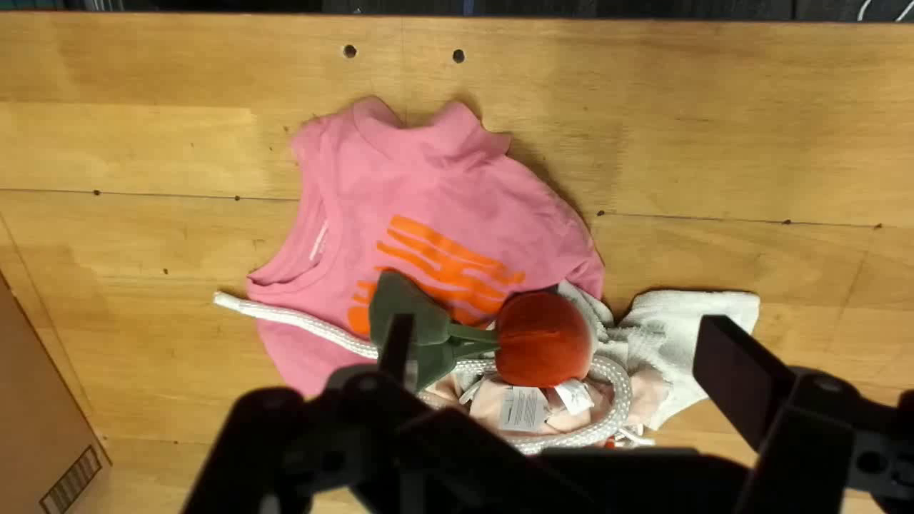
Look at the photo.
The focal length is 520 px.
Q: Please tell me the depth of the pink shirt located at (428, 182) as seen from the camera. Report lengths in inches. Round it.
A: Roughly 16 in.
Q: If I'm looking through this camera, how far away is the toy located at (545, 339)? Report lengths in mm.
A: Roughly 383 mm.
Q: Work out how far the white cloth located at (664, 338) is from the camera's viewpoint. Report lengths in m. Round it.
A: Roughly 0.44 m.
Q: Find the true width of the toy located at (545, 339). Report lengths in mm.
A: Roughly 71 mm.
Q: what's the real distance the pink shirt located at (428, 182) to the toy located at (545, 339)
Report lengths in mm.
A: Roughly 146 mm.
